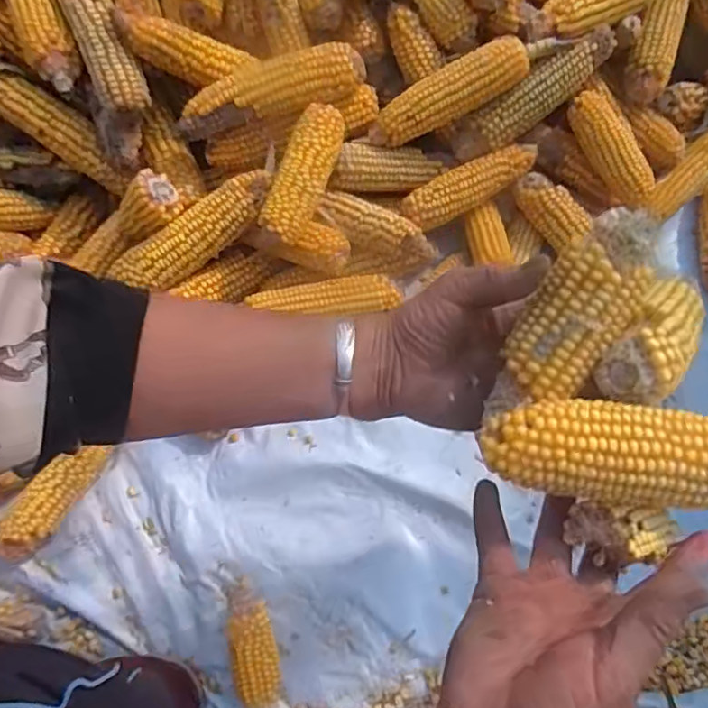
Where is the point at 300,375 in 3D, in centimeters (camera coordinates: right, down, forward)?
(-2.7, 1.3, 32.5)

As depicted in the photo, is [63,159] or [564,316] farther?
[63,159]

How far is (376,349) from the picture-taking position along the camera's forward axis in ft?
1.08

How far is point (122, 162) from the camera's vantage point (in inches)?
25.95

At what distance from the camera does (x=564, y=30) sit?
24.00 inches

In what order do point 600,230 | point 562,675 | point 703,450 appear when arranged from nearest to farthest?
point 562,675 → point 703,450 → point 600,230

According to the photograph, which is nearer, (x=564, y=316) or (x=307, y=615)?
(x=564, y=316)

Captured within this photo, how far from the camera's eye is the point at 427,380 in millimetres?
327

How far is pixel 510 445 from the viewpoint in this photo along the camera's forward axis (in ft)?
0.87

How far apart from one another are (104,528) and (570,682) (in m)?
0.58

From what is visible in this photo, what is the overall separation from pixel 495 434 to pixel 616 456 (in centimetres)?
5.7

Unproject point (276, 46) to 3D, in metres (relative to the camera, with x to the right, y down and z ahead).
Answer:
(-0.075, -0.319, 0.650)

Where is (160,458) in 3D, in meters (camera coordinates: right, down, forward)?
(-0.214, 0.123, 0.684)

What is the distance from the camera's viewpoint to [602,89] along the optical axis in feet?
2.09

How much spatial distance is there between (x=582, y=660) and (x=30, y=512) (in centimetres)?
59.4

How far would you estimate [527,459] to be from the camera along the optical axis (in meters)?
0.26

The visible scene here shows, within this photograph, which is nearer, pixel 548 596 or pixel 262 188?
pixel 548 596

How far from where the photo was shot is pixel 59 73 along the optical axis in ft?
2.08

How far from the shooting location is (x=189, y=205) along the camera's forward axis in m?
0.64

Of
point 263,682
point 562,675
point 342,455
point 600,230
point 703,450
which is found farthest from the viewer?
point 342,455

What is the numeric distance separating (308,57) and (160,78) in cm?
16.4

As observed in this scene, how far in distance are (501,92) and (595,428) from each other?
1.583 ft

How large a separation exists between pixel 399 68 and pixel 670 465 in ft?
1.85
